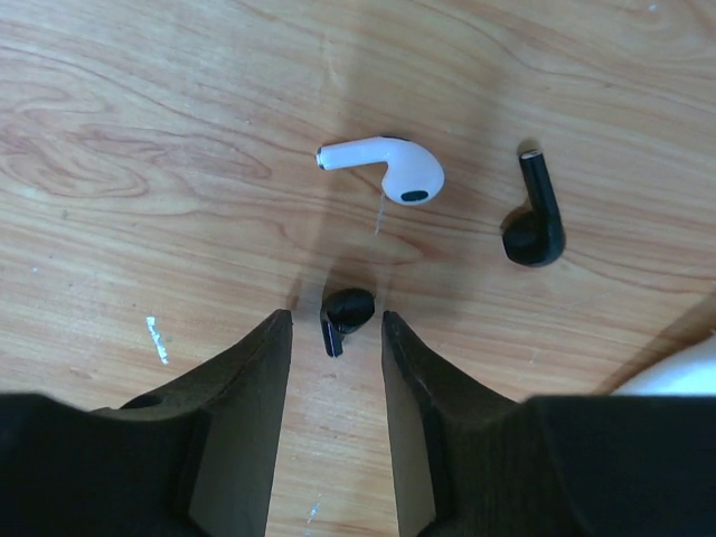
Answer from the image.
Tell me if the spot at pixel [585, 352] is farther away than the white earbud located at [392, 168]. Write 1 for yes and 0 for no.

1

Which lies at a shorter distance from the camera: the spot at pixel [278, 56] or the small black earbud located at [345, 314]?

The spot at pixel [278, 56].

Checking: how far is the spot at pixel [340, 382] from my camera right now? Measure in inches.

6.9 inches.

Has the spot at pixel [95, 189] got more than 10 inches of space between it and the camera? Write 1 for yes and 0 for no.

0

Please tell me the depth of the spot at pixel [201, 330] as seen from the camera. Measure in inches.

6.4 inches.

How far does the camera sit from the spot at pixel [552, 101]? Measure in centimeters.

10.5 centimeters.

